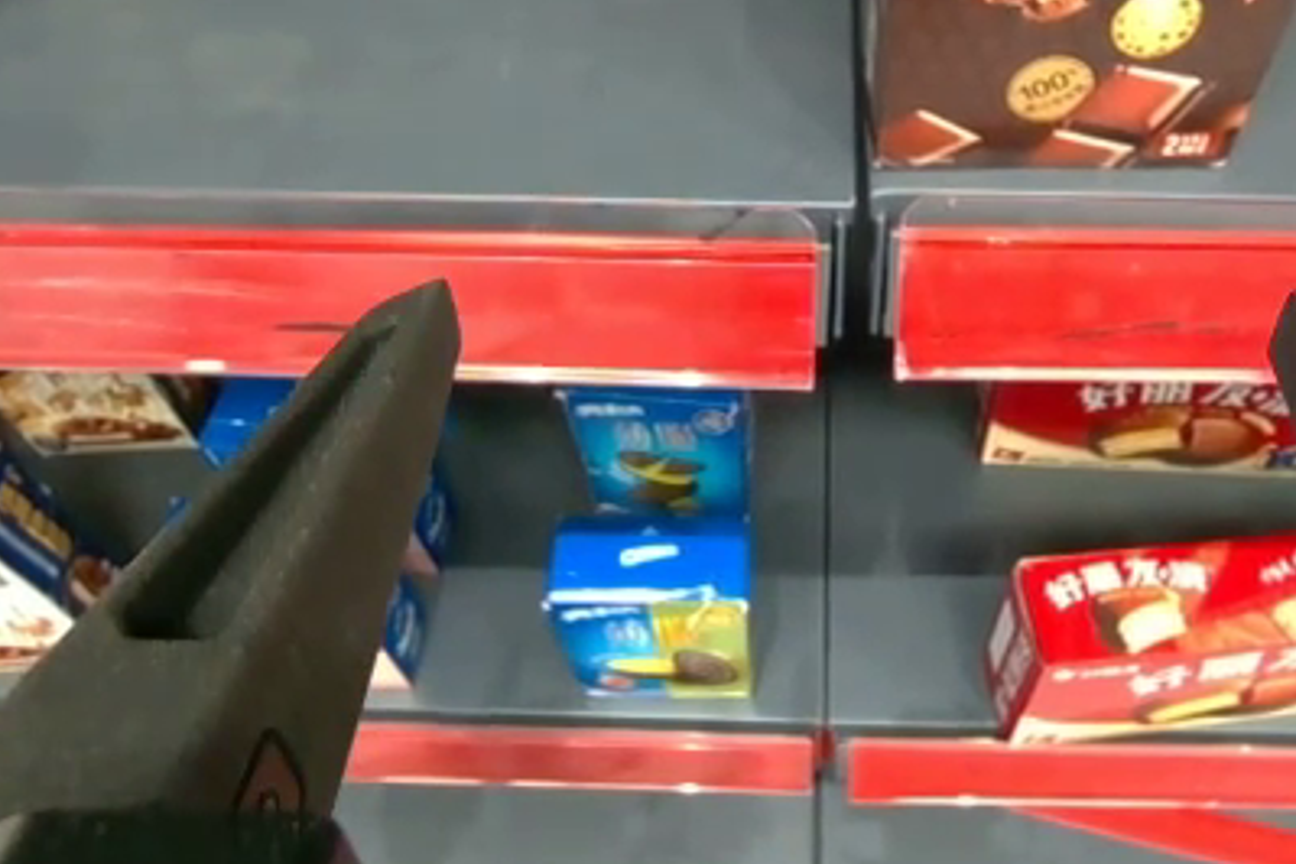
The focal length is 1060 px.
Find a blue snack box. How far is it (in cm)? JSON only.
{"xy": [648, 602], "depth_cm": 49.6}
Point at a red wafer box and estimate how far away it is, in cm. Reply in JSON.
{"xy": [1161, 635], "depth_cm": 49.3}
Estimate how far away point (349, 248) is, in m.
0.262
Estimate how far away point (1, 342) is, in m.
0.275
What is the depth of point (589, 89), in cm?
28.8
